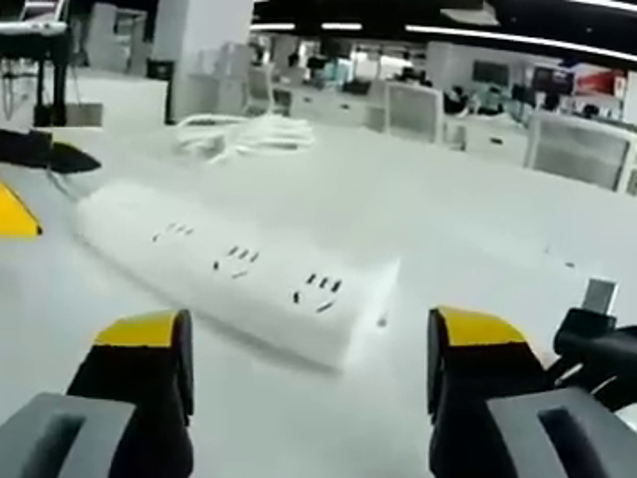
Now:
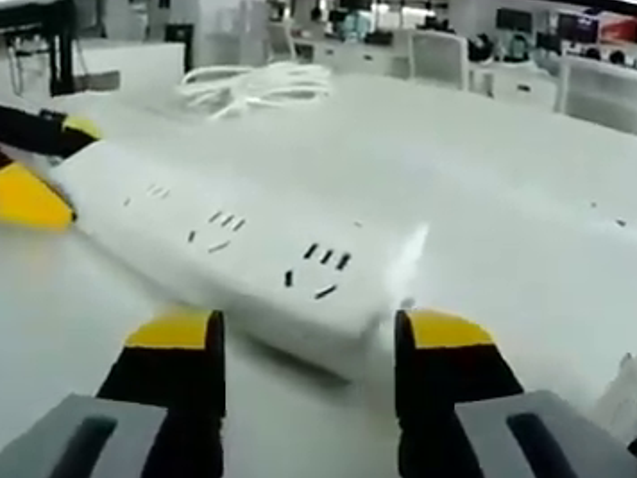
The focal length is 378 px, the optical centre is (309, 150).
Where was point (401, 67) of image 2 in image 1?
[377, 117]
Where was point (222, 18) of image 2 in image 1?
[204, 59]
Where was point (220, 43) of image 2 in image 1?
[202, 84]
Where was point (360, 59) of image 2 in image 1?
[337, 108]
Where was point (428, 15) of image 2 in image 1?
[406, 65]
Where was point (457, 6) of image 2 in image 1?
[434, 57]
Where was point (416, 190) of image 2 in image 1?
[392, 236]
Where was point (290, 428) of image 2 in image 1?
[304, 411]
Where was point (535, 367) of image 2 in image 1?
hidden
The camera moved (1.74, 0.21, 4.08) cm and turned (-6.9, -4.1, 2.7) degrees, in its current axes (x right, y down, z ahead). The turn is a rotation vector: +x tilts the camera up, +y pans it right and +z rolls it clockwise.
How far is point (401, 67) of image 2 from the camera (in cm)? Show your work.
In image 1: (377, 117)
Lens distortion: small
Without the rotation = (377, 117) rotated by (6.9, 4.1, -2.7) degrees = (404, 66)
Shift in x = 404 - 401 = 3 px, too small to triangulate
Depth: about 250.0 cm
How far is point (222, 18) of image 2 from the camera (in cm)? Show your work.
In image 1: (204, 59)
Lens distortion: too large to triangulate
Depth: about 441.7 cm
